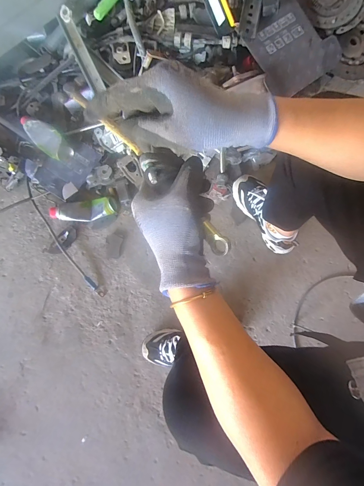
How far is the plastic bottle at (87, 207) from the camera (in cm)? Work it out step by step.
Edge pixels: (49, 216), (117, 206)
Real size ≈ 22.0 cm
Size in the image = √((117 - 49)² + (216 - 206)²) = 69 px
Focal length ≈ 260 px
Depth = focal length × real size / size in the image = 260 × 22.0 / 69 = 82.9 cm
